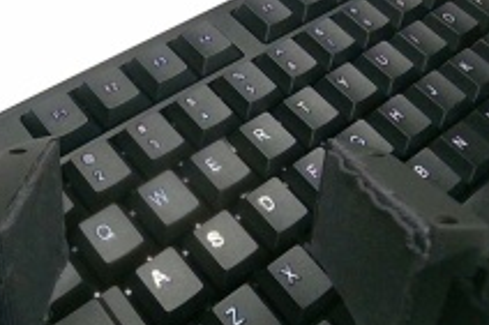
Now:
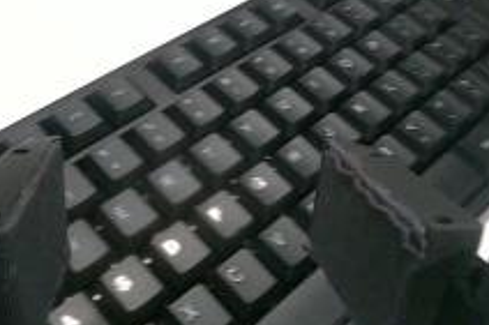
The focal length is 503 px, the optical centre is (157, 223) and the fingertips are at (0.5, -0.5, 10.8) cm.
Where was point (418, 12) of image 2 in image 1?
out of view
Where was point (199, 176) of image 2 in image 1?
[247, 160]
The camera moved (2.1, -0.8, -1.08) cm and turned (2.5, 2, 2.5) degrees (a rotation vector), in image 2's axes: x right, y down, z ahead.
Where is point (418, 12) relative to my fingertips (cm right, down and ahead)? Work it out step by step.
In image 1: out of view, so can't triangulate
Depth ≈ 21.8 cm
Right of the camera ≈ 11.5 cm
Down from the camera ≈ -9.3 cm
Offset = (right, down, depth) - fingertips = (11.5, -9.3, 21.8) - (0.5, -0.5, 10.8) = (11.0, -8.8, 11.0) cm
Between the fingers? no
